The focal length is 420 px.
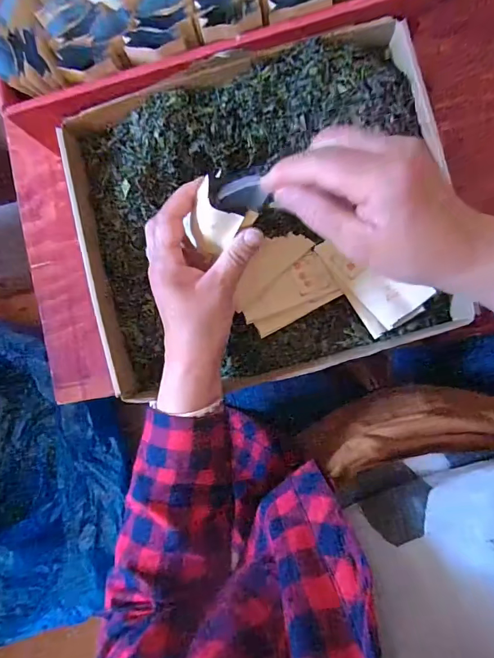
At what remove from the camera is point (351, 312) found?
1.286 ft

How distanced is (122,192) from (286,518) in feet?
1.05

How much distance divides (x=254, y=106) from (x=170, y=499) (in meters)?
0.35

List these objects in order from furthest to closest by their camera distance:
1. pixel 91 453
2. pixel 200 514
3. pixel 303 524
pixel 91 453 > pixel 200 514 > pixel 303 524

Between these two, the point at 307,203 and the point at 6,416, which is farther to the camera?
the point at 6,416

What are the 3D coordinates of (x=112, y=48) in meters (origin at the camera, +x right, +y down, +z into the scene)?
(-0.114, -0.240, 0.357)

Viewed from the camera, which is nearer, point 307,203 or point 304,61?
point 307,203

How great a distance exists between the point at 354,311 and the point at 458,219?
139 millimetres

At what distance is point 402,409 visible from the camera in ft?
1.31

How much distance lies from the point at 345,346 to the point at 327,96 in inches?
8.81

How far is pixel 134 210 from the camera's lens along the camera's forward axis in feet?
1.33

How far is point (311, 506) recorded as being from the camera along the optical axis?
278 millimetres

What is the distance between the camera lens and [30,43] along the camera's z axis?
0.36 m

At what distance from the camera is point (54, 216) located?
1.585ft

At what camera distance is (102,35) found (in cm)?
36.0

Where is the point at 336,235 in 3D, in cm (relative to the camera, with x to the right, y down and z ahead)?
(5.4, -5.6, 25.4)

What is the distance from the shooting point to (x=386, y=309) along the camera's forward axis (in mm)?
370

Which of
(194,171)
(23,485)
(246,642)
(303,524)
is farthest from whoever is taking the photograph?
(23,485)

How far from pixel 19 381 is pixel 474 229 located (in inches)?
24.39

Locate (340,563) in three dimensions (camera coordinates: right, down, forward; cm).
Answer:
(5.2, 13.2, 23.5)

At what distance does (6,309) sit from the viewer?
2.116 ft

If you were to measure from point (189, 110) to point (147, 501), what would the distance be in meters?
0.35
